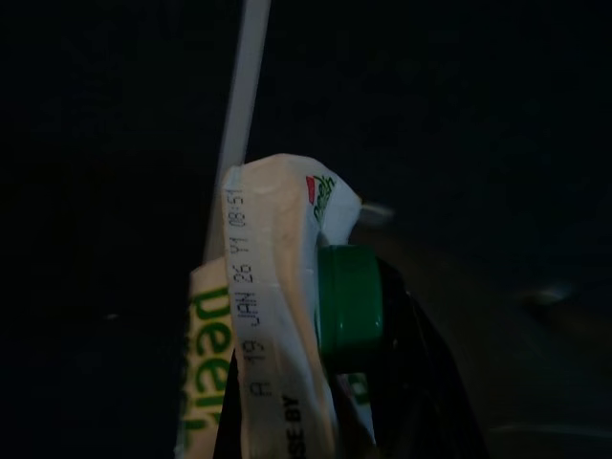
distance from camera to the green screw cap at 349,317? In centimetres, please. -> 7.4 centimetres.
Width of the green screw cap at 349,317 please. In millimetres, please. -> 12 millimetres.
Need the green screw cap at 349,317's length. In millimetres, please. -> 25 millimetres.
